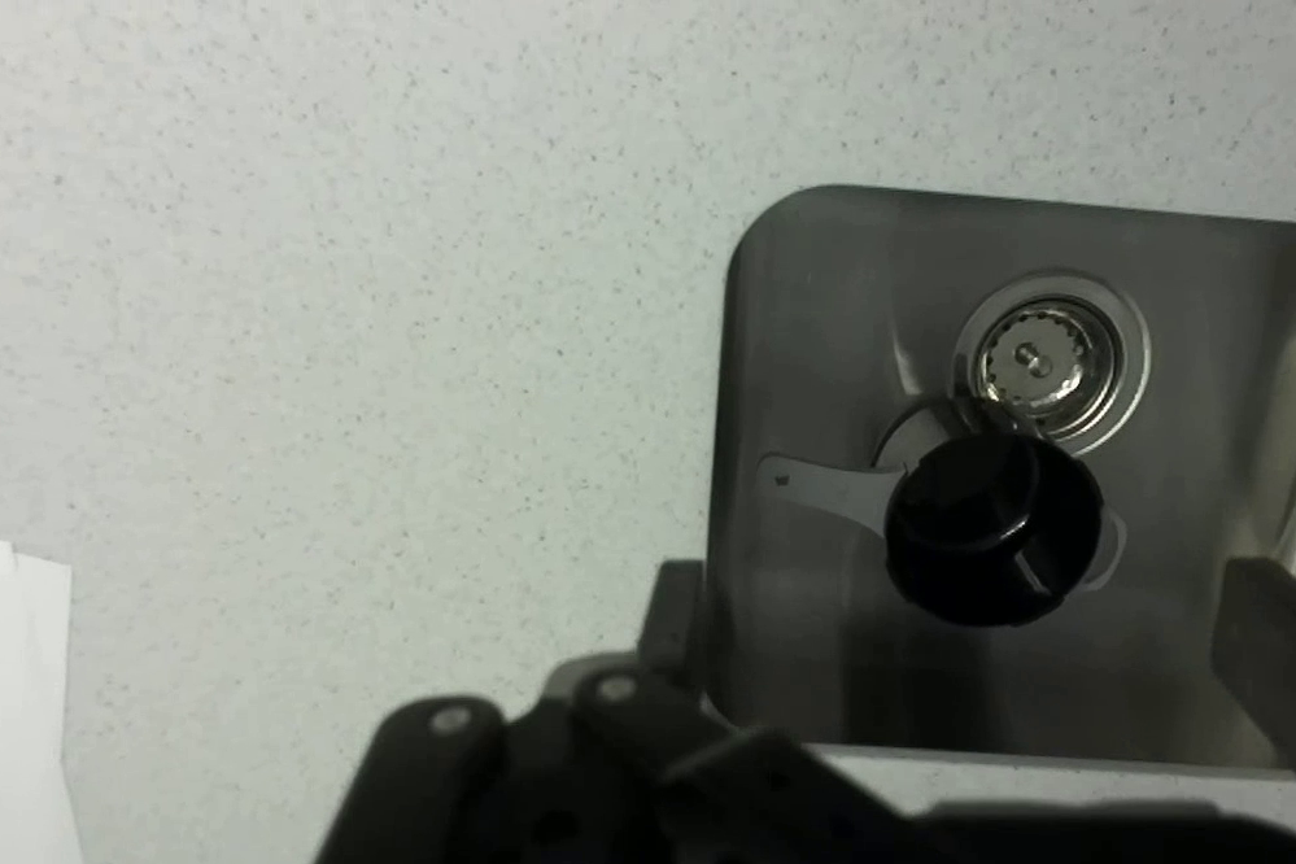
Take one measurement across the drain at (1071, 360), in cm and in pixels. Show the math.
Physical span ≈ 11.1 cm
Opposite edges: (977, 309), (1137, 396)
Apparent span = √((1137 - 977)² + (396 - 309)²) = 182 px
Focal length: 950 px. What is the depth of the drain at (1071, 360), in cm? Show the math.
Distance from the camera = focal length × physical span / apparent span = 950 × 11.1 / 182 = 57.9 cm
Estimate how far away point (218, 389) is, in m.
0.388
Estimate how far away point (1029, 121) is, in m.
0.358
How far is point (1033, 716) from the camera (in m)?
0.589
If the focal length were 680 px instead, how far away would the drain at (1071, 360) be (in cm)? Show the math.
Distance from the camera = focal length × physical span / apparent span = 680 × 11.1 / 182 = 41.5 cm
